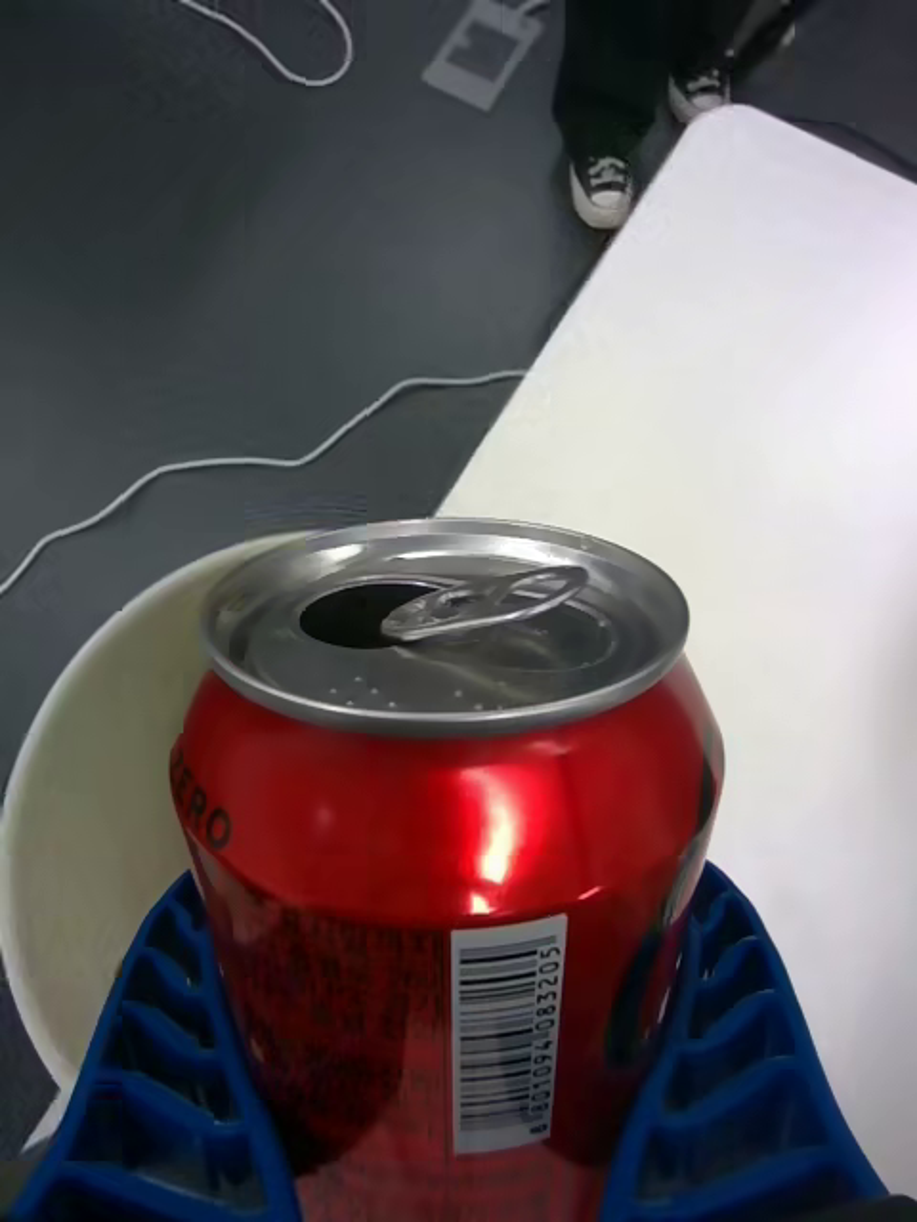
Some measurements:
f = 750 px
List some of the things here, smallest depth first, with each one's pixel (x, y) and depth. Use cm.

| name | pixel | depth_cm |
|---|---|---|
| white trash bin | [90, 837] | 27.5 |
| black canvas shoe | [602, 188] | 133.4 |
| black canvas shoe | [707, 90] | 138.4 |
| white floor outlet plate | [478, 60] | 145.6 |
| white cable | [530, 6] | 147.4 |
| white cable | [203, 10] | 149.4 |

